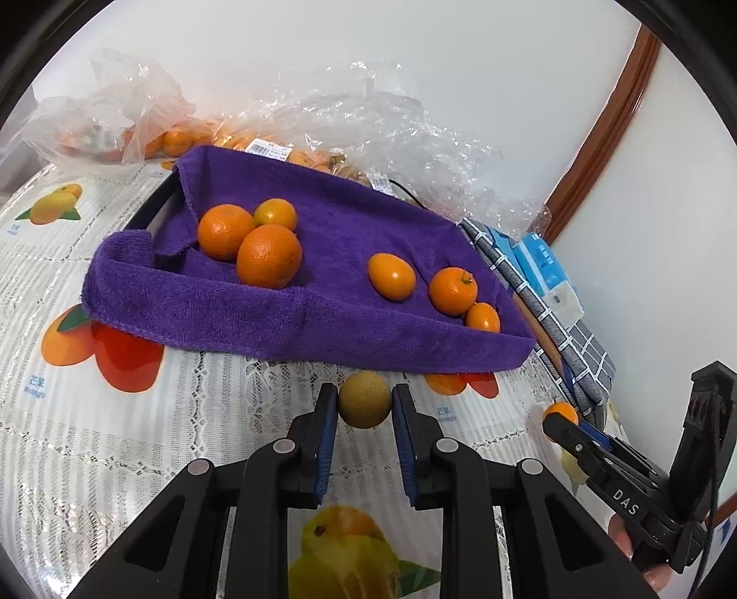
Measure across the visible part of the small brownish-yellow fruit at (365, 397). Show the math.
True size: about 2.4 cm
Edge pixels: (365, 371), (365, 429)
Size in the image = 429 - 371 = 58 px
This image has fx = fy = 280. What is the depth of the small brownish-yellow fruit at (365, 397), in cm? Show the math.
Distance from the camera = focal length * true size / size in the image = 280 * 2.4 / 58 = 11.6 cm
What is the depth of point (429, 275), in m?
0.274
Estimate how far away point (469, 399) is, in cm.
19.5
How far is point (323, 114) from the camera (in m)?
0.330
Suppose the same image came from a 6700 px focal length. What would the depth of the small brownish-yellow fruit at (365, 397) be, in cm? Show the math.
Distance from the camera = focal length * true size / size in the image = 6700 * 2.4 / 58 = 277.2 cm
